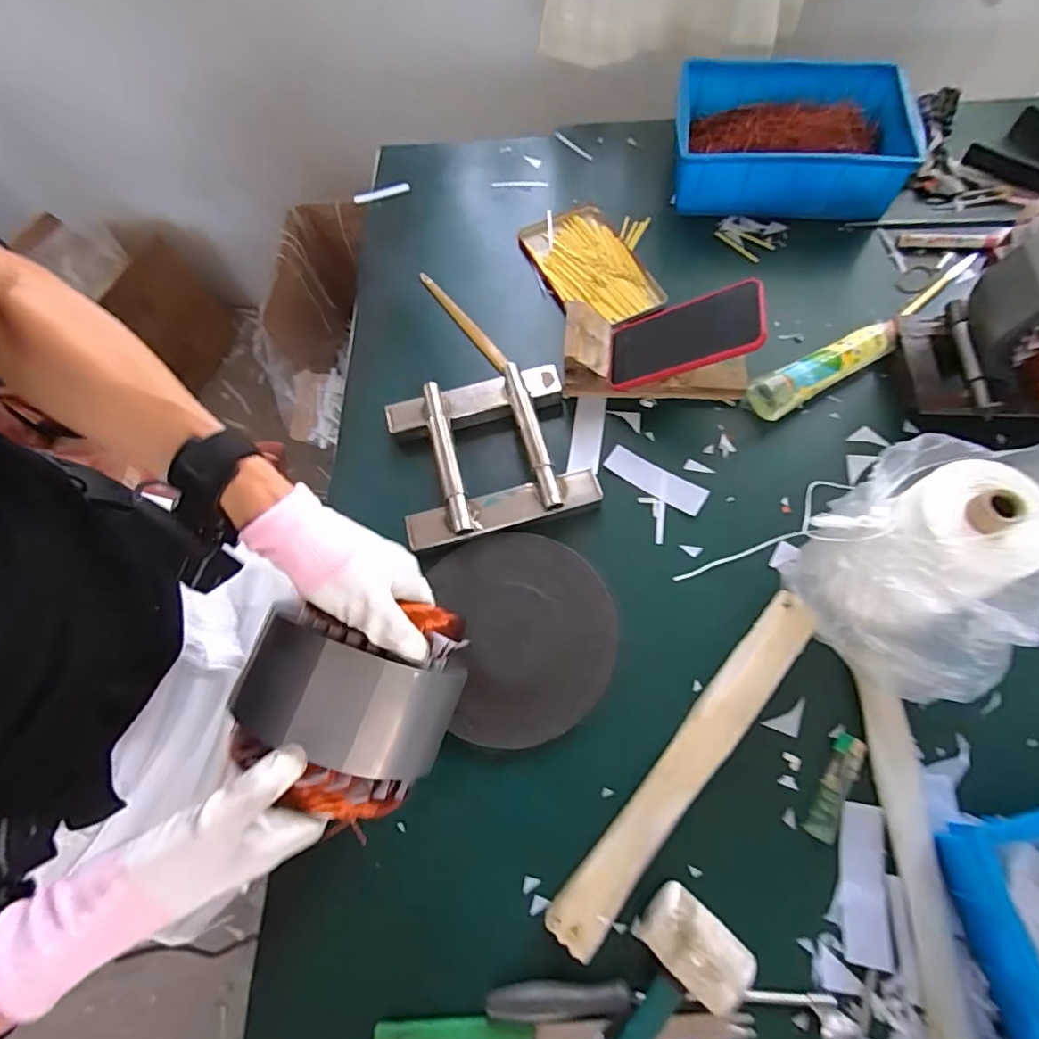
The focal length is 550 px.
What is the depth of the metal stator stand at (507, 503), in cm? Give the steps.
Edge pixels: (405, 528), (597, 476)
Real span ≈ 20.9 cm
Span in pixels = √((597 − 405)² + (528 − 476)²) = 199 px
Distance = focal length × real span / span in pixels = 550 × 20.9 / 199 = 57.8 cm
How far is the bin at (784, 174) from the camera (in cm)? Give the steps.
Edge pixels: (675, 136), (925, 146)
Real span ≈ 33.1 cm
Span in pixels = √((925 − 675)² + (146 − 136)²) = 250 px
Distance = focal length × real span / span in pixels = 550 × 33.1 / 250 = 72.8 cm
